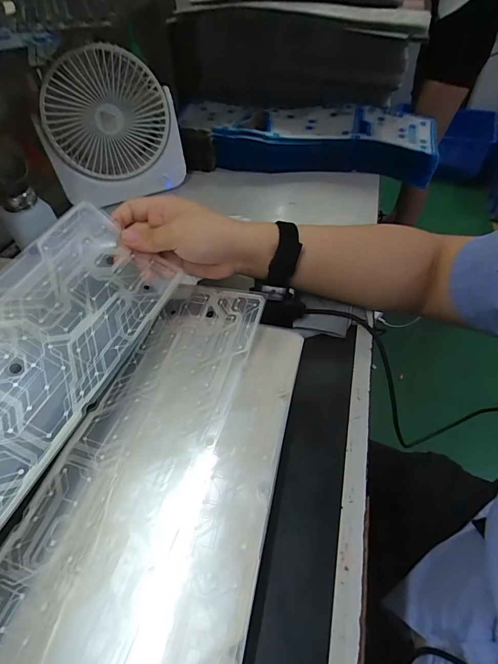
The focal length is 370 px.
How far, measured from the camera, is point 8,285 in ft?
0.991

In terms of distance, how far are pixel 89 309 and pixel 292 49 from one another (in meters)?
0.662

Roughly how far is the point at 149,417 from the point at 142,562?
114 millimetres

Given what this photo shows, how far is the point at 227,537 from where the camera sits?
0.270m

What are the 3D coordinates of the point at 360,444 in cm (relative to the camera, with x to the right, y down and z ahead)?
(10.1, 10.2, 33.6)

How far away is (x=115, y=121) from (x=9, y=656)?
0.582 meters

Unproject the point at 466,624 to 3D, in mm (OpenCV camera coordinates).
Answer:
(190, 256, 323)

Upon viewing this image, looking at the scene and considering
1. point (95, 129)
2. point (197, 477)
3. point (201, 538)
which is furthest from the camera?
point (95, 129)

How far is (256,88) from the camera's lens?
0.701 metres

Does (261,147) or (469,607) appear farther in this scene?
(261,147)

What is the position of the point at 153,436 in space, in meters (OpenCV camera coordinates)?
(-0.084, 0.092, 0.323)

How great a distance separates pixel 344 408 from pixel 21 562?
0.947ft

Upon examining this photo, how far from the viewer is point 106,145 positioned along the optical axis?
21.48 inches

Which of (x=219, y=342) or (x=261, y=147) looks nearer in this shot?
(x=219, y=342)

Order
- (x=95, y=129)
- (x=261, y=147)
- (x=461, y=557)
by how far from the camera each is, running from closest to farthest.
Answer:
(x=461, y=557) → (x=95, y=129) → (x=261, y=147)

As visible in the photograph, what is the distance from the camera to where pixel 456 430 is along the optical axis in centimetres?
57.8

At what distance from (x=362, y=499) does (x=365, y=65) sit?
69.9 centimetres

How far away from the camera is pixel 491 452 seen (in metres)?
0.563

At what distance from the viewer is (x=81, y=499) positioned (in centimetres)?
28.9

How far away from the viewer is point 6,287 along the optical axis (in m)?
0.301

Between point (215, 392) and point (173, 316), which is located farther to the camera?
point (173, 316)

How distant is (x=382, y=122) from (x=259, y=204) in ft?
0.938

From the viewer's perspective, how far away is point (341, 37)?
61.8cm
